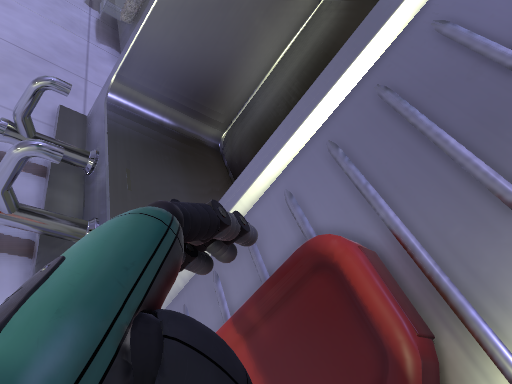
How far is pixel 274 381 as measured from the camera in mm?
200

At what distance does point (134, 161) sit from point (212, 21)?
1.095ft

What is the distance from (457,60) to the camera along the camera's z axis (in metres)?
0.20

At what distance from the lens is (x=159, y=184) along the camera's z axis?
659 millimetres

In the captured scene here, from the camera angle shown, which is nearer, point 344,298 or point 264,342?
point 344,298

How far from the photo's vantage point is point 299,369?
0.19 m

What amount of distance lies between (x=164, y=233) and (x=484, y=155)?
0.14 metres

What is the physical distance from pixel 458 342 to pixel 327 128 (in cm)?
14.8

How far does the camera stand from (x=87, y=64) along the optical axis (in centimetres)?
110.4

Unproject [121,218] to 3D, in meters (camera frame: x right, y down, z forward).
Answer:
(-0.044, 0.009, 0.123)

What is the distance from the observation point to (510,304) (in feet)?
0.48

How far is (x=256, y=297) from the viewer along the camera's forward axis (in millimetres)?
226

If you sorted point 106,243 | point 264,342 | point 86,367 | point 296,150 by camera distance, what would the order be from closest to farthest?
point 86,367, point 106,243, point 264,342, point 296,150

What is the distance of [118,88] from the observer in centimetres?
79.6

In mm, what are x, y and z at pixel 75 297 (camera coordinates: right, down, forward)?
(-41, 24, 86)

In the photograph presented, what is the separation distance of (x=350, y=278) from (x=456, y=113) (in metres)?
0.10

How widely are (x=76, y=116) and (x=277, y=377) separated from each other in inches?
31.18

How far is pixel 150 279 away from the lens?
0.10 m

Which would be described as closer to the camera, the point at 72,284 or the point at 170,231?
the point at 72,284

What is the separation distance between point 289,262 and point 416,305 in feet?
0.23

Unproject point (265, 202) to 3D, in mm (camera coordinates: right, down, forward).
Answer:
(7, 8, 279)

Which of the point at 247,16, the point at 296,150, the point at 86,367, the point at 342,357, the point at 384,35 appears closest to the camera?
the point at 86,367
